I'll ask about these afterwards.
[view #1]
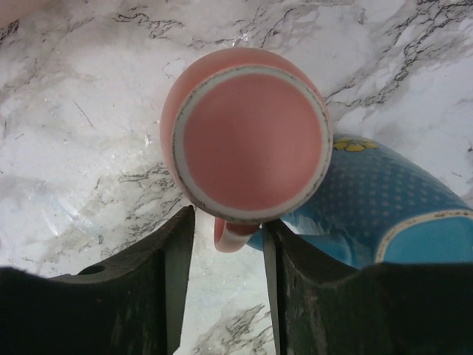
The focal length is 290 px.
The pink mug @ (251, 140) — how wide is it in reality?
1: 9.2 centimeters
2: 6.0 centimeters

2

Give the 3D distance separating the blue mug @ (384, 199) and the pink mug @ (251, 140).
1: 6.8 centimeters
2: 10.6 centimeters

1

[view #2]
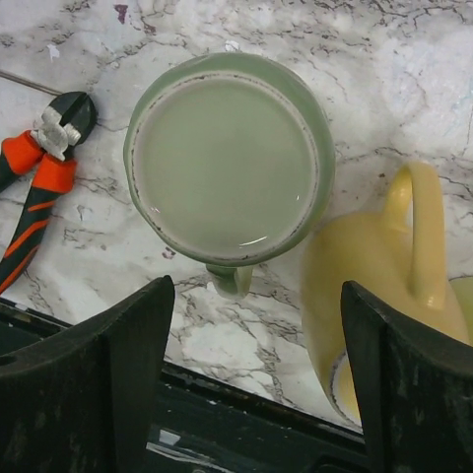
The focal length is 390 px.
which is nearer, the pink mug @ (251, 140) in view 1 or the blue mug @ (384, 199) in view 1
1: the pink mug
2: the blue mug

1

